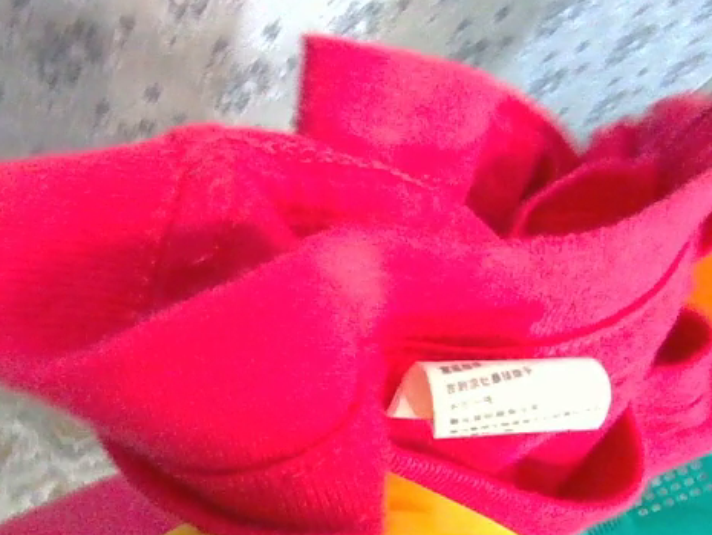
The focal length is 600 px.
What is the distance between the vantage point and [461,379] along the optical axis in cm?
7.8

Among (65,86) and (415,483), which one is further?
(65,86)

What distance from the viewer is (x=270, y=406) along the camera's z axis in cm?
6.0

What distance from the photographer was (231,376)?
0.192ft

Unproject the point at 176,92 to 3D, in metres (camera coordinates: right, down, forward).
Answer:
(-0.120, -0.116, 0.399)

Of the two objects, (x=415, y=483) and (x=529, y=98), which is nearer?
(x=415, y=483)

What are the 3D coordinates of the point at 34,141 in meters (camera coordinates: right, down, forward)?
(-0.209, -0.082, 0.382)

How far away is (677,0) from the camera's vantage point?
21.20 inches

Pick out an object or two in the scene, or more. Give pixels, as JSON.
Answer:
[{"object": "t-shirt", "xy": [293, 331]}]

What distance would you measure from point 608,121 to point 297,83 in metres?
0.396

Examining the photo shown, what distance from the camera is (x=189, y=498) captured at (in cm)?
6.2

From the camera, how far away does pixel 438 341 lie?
0.263 feet

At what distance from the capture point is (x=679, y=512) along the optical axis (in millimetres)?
581

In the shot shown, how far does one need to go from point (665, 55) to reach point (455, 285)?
0.637m

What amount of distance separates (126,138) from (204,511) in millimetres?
395

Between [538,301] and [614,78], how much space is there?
59.8cm

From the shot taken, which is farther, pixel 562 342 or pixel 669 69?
pixel 669 69

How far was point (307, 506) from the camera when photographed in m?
0.061
